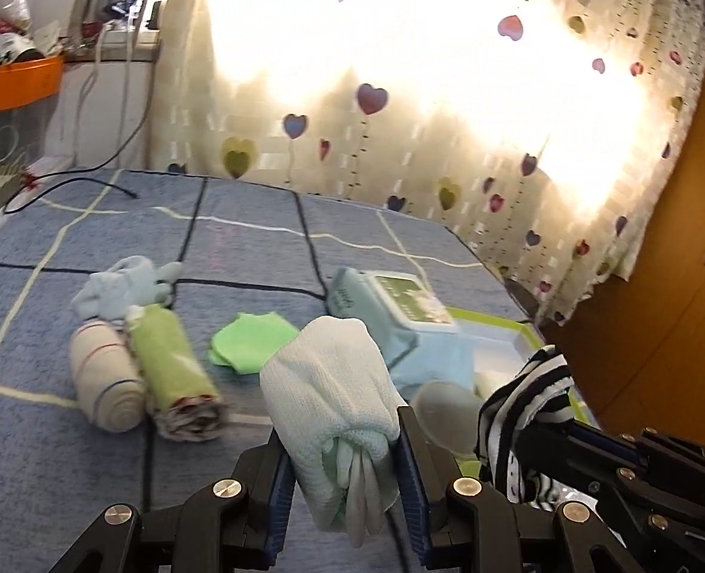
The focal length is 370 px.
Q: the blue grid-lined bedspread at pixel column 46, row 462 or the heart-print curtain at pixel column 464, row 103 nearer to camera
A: the blue grid-lined bedspread
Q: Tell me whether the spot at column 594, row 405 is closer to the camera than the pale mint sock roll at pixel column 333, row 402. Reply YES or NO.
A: NO
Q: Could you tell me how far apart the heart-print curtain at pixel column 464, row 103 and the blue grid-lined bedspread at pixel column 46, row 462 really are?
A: 0.854 meters
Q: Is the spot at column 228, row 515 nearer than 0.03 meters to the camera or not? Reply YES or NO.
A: NO
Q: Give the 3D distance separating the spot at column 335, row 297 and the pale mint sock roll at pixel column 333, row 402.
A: 0.281 meters
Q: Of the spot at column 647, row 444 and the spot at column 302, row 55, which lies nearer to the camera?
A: the spot at column 647, row 444
